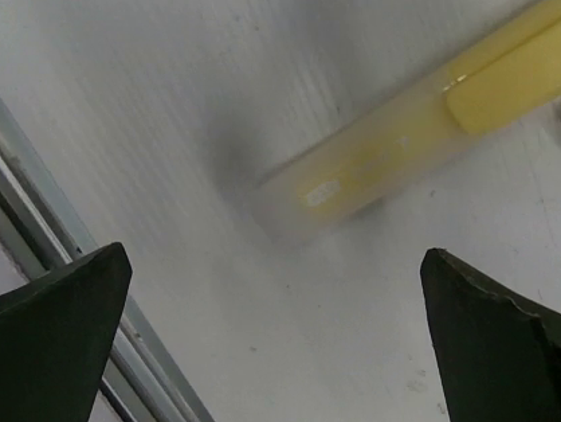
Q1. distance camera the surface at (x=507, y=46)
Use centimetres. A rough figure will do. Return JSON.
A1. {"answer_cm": 13}

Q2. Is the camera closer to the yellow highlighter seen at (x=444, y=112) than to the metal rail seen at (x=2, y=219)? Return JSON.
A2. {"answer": true}

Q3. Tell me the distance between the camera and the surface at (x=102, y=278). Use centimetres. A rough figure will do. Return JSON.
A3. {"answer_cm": 13}

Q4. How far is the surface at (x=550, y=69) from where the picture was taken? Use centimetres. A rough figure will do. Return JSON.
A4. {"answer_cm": 13}

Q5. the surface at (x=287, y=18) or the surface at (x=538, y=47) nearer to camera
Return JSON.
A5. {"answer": "surface at (x=538, y=47)"}

